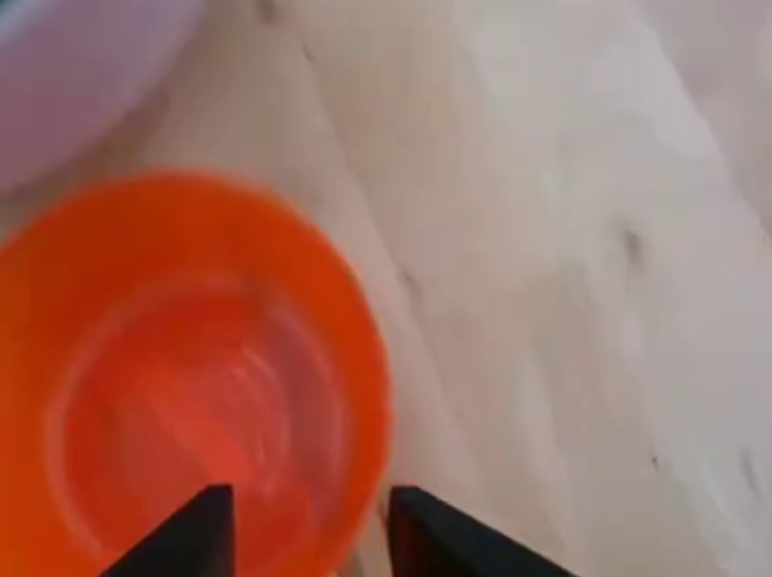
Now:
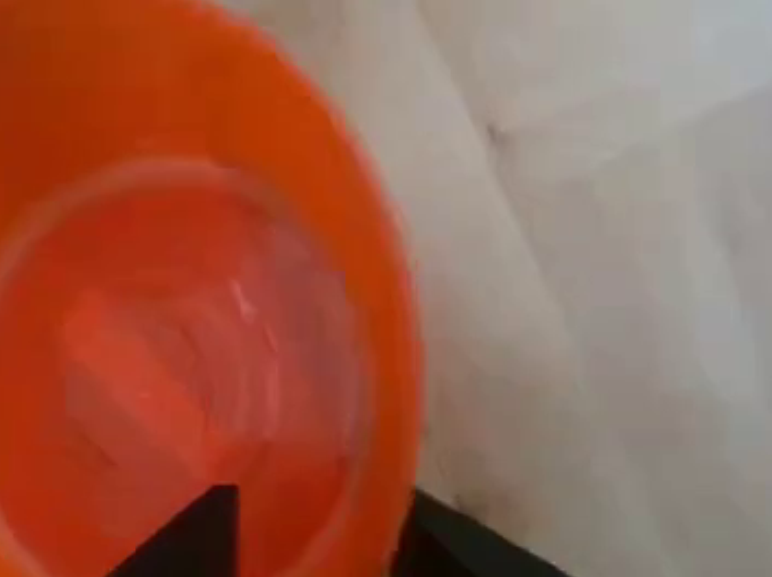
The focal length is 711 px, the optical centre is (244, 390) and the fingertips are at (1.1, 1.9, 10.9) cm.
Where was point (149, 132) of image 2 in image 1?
[197, 263]
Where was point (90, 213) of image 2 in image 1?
[147, 314]
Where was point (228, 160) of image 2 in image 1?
[253, 279]
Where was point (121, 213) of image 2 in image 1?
[174, 313]
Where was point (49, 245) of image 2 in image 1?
[116, 334]
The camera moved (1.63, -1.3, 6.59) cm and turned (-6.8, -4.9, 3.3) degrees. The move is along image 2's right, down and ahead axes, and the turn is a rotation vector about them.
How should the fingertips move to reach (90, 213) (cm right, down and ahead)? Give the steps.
Same point in image 1: (147, 314)
Lens distortion: small
Without the rotation = (147, 314) rotated by (6.8, 4.9, -3.3) degrees = (200, 232)
Shift in x = 200 − 90 = 110 px
Pixels from centre = 200 − 244 = -44 px
Depth = (focal length × move right − pixels from centre × move ahead) / shift = (711 × 1.63 − (-44) × 6.59) / 110 = (1158.93 − (-289.96)) / 110 = 1448.89 / 110 = 13.2 cm
Right of the camera = (x − centre x) × depth / focal length = (90 − 244) × 13.2 / 711 = -2.9 cm
Down from the camera = (y − centre y) × depth / focal length = (213 − 390) × 13.2 / 711 = -3.3 cm
Offset = (right, down, depth) − fingertips = (-2.9, -3.3, 13.2) − (1.1, 1.9, 10.9) = (-4.0, -5.2, 2.3) cm
Between the fingers? no
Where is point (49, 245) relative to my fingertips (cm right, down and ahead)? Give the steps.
Same point in image 1: (116, 334)
Lens distortion: small
Without the rotation = (116, 334) rotated by (6.8, 4.9, -3.3) degrees = (171, 255)
Shift in x = 171 − 49 = 122 px
Pixels from centre = 171 − 244 = -73 px
Depth = (focal length × move right − pixels from centre × move ahead) / shift = (711 × 1.63 − (-73) × 6.59) / 122 = (1158.93 − (-481.07)) / 122 = 1640 / 122 = 13.4 cm
Right of the camera = (x − centre x) × depth / focal length = (49 − 244) × 13.4 / 711 = -3.7 cm
Down from the camera = (y − centre y) × depth / focal length = (245 − 390) × 13.4 / 711 = -2.7 cm
Offset = (right, down, depth) − fingertips = (-3.7, -2.7, 13.4) − (1.1, 1.9, 10.9) = (-4.8, -4.6, 2.5) cm
Between the fingers? no
